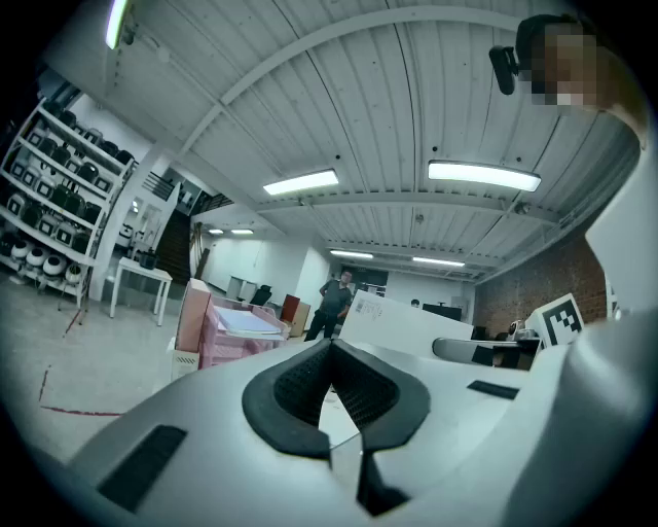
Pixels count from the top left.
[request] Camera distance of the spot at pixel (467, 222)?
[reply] Close to 216 centimeters.
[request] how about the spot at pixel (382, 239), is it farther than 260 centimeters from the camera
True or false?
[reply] true
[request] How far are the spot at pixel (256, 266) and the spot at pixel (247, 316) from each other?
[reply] approx 430 centimeters
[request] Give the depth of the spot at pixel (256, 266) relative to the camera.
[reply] Estimated at 443 centimeters.
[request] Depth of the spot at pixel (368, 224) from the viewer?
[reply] I'd estimate 323 centimeters.
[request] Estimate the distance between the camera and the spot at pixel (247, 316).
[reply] 57 centimeters from the camera.
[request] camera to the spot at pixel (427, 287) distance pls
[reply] I'd say 463 centimeters.
